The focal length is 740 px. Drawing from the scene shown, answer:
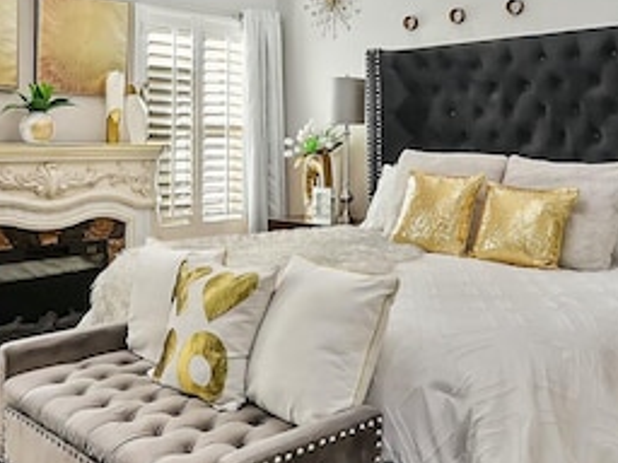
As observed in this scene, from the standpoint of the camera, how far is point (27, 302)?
414 cm

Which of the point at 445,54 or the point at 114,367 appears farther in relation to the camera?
the point at 445,54

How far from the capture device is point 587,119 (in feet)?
12.3

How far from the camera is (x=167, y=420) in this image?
2118 millimetres

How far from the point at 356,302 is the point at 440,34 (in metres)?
2.99

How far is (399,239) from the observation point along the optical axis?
3.57 m

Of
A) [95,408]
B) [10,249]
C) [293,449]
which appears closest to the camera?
[293,449]

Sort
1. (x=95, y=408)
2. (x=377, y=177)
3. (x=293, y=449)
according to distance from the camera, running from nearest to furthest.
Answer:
(x=293, y=449) < (x=95, y=408) < (x=377, y=177)

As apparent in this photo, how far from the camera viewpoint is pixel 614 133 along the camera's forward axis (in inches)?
145

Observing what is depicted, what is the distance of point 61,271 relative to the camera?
4248 millimetres

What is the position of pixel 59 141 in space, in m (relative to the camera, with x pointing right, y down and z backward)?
(-1.48, -0.54, -4.33)

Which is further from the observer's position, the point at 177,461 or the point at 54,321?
the point at 54,321

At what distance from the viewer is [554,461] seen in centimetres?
182

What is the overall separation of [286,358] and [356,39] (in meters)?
3.41

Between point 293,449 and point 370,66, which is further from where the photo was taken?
point 370,66

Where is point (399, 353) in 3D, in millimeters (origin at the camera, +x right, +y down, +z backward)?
(240, 315, -2063)

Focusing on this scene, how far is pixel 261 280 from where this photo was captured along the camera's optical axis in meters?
2.22

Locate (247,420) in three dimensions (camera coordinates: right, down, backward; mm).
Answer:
(-169, 500, -2096)

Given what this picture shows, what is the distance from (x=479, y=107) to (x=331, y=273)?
7.83 ft

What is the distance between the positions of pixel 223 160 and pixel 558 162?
7.68ft

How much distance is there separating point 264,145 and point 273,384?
136 inches

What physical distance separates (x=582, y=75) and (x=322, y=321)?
2.43 metres

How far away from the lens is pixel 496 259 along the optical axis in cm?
318
